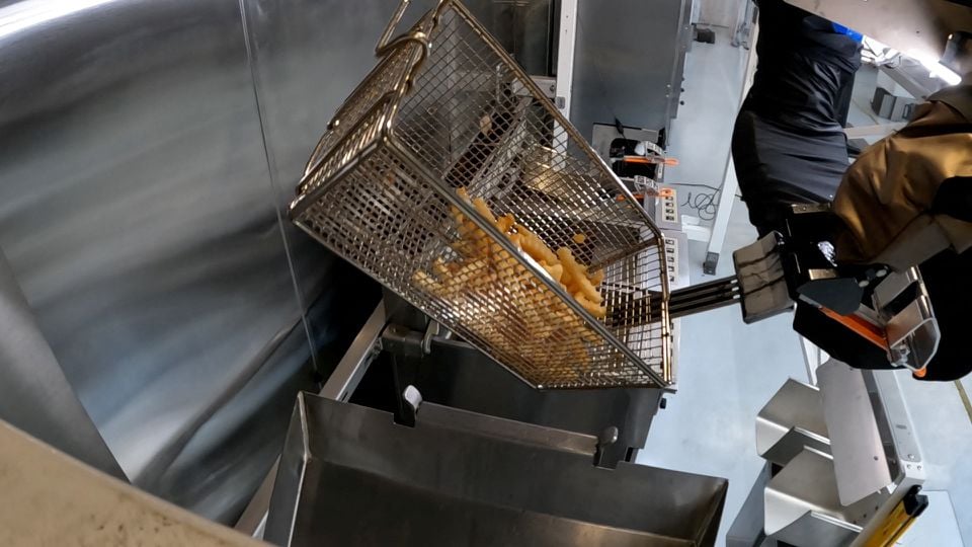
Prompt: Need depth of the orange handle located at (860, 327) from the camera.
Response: 977 millimeters

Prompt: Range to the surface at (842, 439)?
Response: 1283 millimeters

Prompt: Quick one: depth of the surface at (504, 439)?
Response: 1125 millimeters

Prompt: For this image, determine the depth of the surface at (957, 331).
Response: 1086 millimeters

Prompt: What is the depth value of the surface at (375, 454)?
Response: 1192 millimeters

